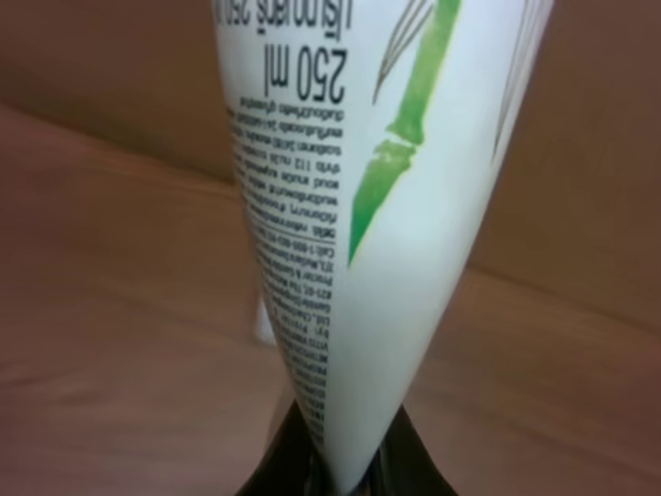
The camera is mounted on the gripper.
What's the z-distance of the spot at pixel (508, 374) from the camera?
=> around 44.4 cm
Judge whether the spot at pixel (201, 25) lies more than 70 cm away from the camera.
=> no
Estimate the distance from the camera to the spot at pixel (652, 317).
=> around 50.7 cm
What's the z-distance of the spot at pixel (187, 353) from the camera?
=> around 40.9 cm
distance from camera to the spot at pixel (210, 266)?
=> around 46.0 cm
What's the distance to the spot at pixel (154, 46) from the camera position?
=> around 40.8 cm
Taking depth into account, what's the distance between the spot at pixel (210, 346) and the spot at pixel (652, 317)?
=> around 49.7 cm
